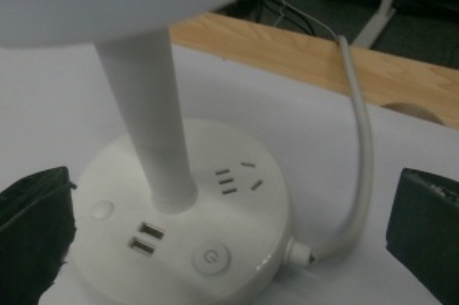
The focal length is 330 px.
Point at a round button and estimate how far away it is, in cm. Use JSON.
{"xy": [210, 255], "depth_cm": 14.6}
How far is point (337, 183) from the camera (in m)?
0.197
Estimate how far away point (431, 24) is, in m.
1.409
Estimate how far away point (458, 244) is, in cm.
6.8
